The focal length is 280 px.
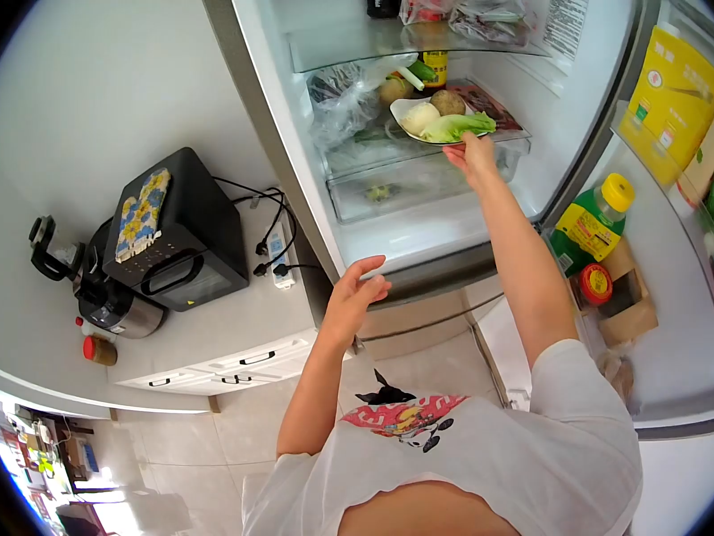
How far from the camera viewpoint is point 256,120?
0.209 meters

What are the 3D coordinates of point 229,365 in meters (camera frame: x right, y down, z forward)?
(-0.400, 0.304, 0.755)

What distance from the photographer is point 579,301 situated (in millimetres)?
341

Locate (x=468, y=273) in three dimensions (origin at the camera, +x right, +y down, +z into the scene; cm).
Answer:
(23.2, 1.4, 54.4)

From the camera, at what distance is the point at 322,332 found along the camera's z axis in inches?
13.63

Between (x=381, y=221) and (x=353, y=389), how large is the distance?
3.298ft

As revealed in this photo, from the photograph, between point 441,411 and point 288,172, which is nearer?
point 288,172

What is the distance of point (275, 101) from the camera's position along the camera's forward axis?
19.7 centimetres

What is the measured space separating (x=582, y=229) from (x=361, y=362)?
3.889 feet

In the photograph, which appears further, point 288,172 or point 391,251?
point 391,251

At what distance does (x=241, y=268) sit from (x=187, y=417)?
1.222 meters

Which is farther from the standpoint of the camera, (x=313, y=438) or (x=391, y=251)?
(x=391, y=251)

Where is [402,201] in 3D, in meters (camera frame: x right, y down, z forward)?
(0.098, -0.142, 0.577)

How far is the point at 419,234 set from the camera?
0.539 metres

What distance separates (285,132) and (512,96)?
0.518 m

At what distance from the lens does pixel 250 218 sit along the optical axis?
82.3 centimetres

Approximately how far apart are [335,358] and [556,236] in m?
0.435

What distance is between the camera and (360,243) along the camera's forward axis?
0.511 m

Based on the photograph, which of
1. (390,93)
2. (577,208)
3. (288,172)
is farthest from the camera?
(390,93)

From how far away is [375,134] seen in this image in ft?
1.769

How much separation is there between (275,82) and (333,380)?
35.3 centimetres

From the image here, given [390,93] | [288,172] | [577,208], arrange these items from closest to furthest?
[288,172] → [577,208] → [390,93]

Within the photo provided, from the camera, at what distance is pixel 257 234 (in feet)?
2.642
